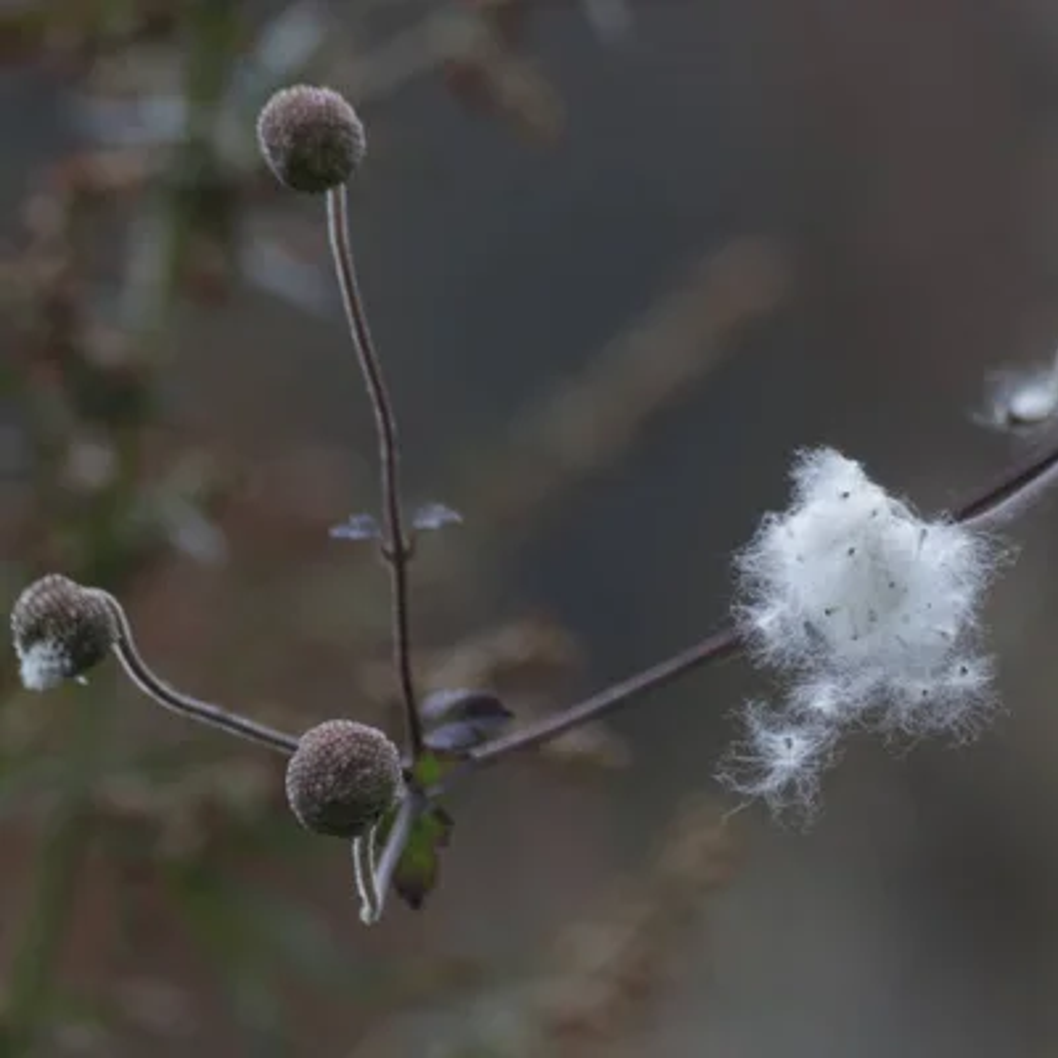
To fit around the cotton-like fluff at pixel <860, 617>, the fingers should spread 2 cm.
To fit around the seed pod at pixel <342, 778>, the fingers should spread 1 cm.
